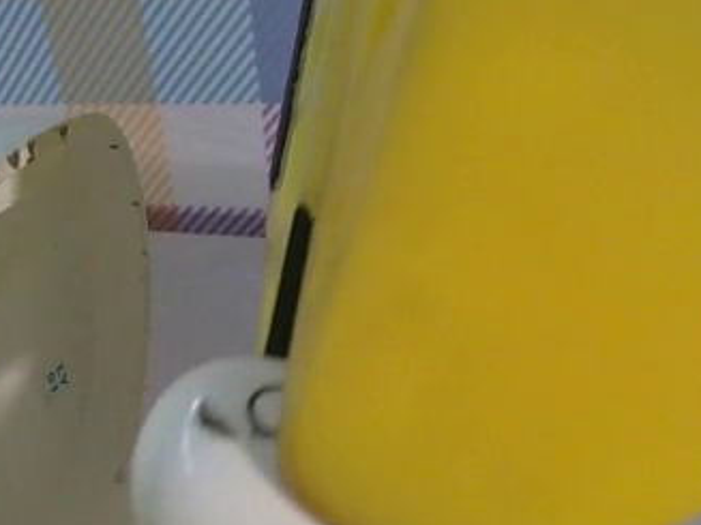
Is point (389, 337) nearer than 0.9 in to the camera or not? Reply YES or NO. NO
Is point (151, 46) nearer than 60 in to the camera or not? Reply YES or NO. YES
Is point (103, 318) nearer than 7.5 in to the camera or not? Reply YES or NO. YES
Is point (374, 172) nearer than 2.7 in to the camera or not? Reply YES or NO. YES
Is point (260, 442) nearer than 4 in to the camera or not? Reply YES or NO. YES
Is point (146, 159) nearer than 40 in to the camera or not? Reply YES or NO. YES
